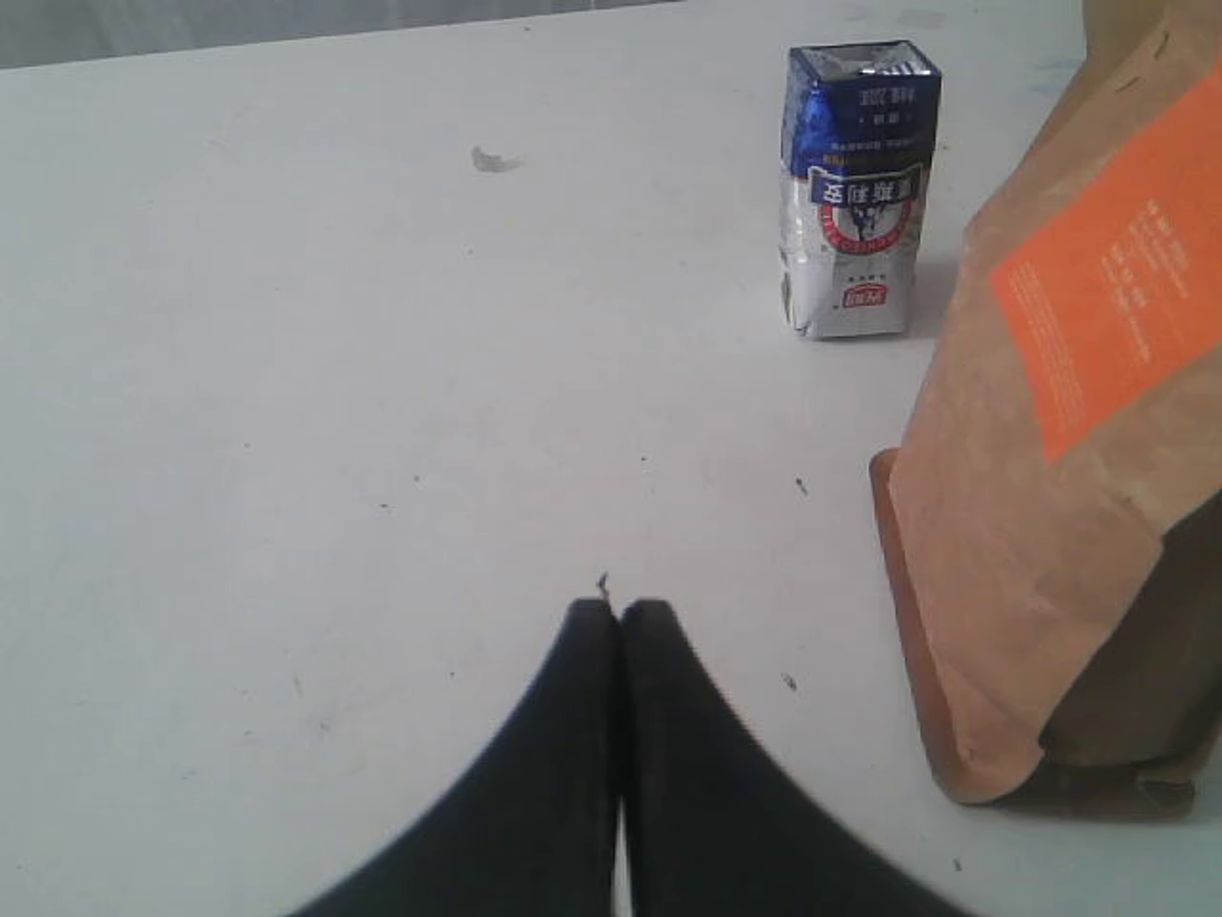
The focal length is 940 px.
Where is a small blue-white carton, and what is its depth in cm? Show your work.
Pixel: (858, 191)
Opposite edges: (857, 335), (862, 45)
Span in the image = √((862 - 857)² + (335 - 45)²) = 290 px
True span ≈ 10.5 cm
Depth = focal length × true span / span in the image = 940 × 10.5 / 290 = 34.0 cm
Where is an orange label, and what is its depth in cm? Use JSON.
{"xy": [1116, 306], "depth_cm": 18.7}
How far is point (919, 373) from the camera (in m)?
0.351
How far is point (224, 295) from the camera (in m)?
0.419
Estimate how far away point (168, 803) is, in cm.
23.8
